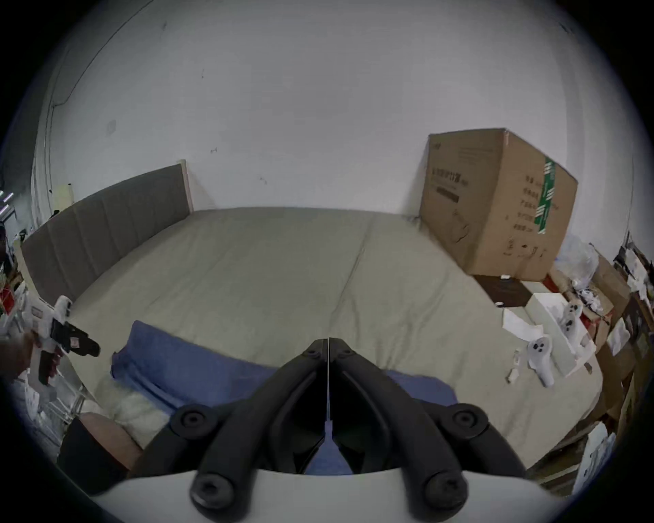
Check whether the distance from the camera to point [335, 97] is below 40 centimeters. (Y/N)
N.
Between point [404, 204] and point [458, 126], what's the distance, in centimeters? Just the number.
59.7
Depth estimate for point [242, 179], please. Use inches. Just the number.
40.7
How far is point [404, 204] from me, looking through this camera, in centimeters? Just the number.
104.2
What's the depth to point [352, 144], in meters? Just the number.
0.900
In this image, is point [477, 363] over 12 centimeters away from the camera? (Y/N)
Y.
